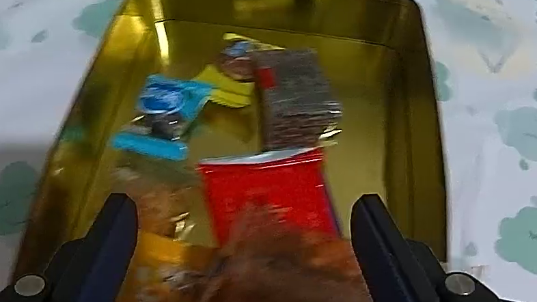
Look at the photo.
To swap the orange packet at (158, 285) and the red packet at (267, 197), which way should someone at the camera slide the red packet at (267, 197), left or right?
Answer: left
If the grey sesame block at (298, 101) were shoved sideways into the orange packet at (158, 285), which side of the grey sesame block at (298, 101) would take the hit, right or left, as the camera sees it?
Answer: left
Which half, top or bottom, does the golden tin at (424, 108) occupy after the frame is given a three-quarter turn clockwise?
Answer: top
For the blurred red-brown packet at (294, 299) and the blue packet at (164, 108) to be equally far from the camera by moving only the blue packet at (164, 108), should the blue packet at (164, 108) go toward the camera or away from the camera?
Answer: toward the camera
